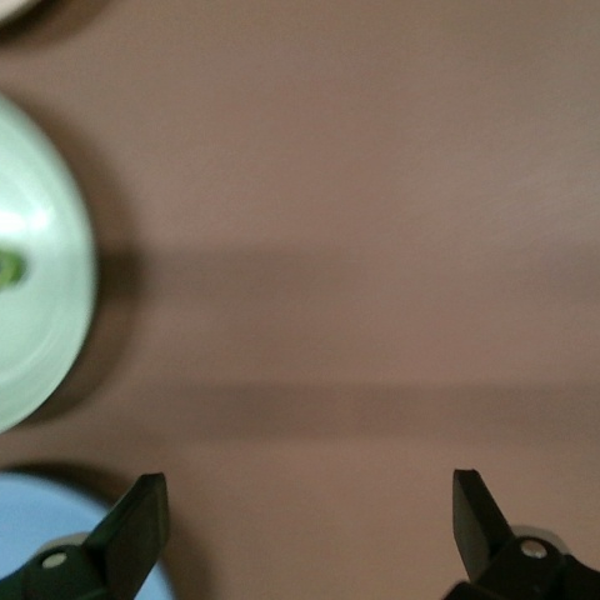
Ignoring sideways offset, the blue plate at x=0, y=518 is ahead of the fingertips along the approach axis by 4.6 inches.
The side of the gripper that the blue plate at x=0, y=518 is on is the left.
